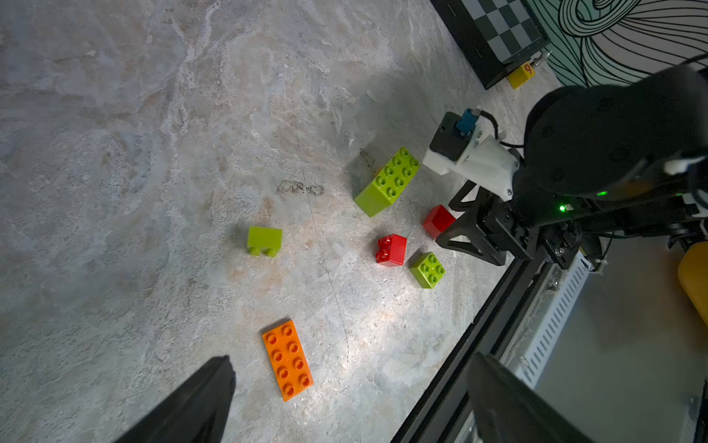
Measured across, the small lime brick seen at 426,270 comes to 4cm.
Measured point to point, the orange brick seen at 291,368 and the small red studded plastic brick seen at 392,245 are 16cm apart.
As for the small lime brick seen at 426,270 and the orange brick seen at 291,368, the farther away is the small lime brick.
